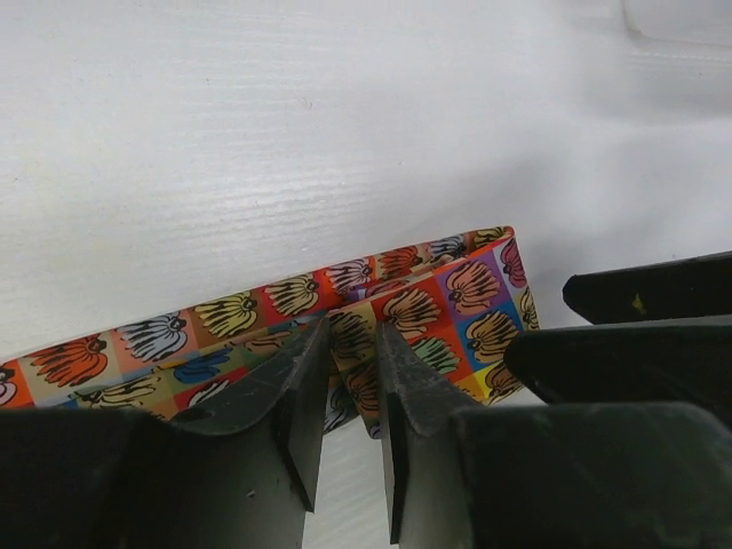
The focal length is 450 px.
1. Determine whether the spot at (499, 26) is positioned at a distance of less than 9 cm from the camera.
no
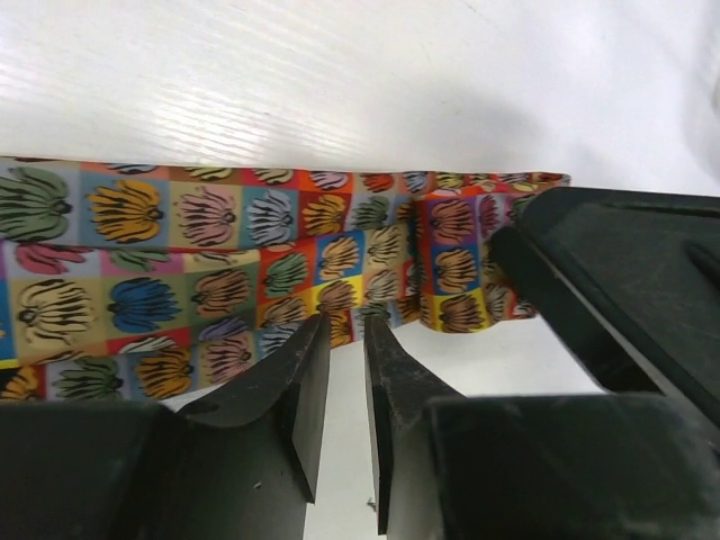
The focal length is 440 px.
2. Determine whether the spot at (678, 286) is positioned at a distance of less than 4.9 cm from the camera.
no
